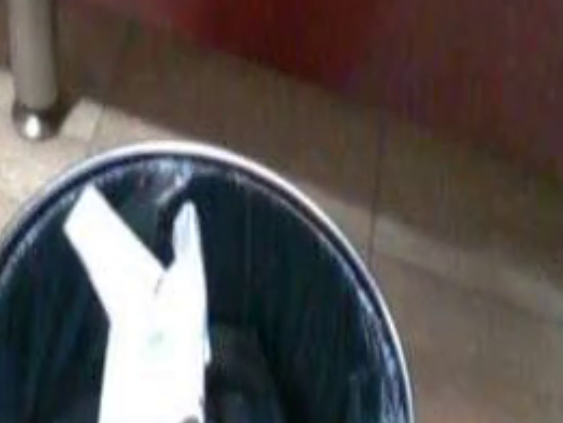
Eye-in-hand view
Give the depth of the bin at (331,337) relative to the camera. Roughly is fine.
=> 44 cm
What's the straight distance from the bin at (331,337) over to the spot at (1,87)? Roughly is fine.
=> 50 cm
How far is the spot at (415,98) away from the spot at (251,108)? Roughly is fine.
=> 28 cm
